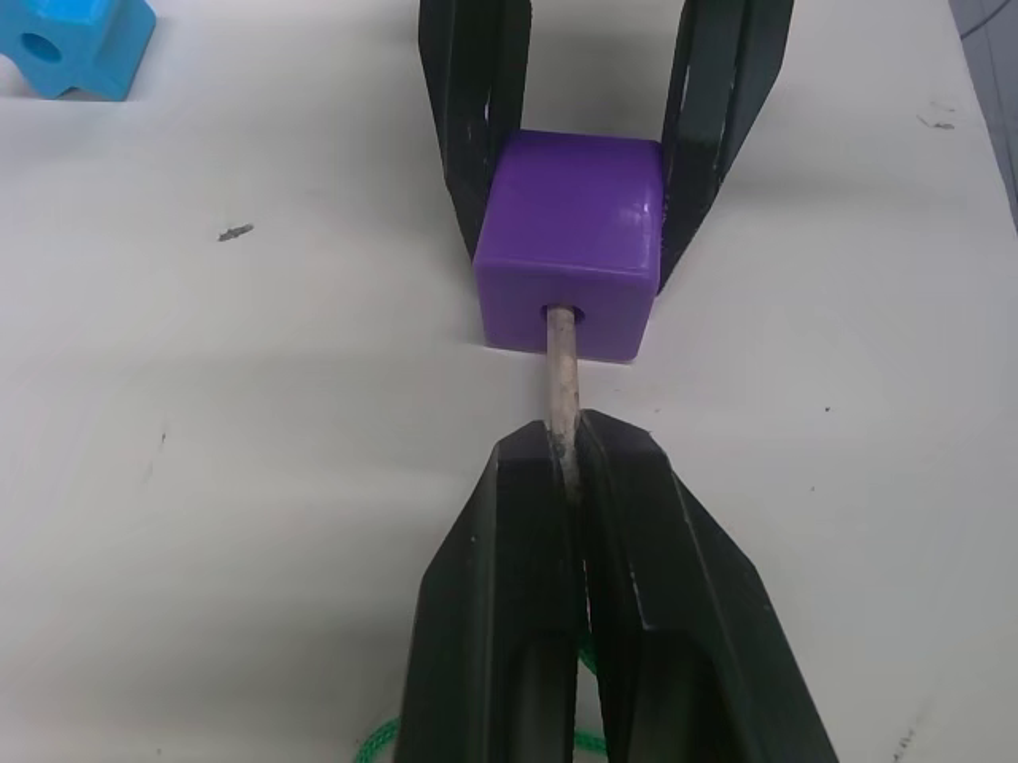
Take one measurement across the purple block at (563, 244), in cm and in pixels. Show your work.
Actual size ≈ 2.8 cm
Endpoints: (481, 238), (658, 252)
Size in pixels = √((658 - 481)² + (252 - 238)²) = 178 px
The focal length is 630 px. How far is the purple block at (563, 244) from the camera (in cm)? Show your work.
Distance = focal length × actual size / size in pixels = 630 × 2.8 / 178 = 9.9 cm
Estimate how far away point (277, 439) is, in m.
0.114
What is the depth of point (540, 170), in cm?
10.5
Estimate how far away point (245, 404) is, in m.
0.117
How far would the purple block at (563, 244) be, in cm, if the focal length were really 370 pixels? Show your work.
Distance = focal length × actual size / size in pixels = 370 × 2.8 / 178 = 5.8 cm
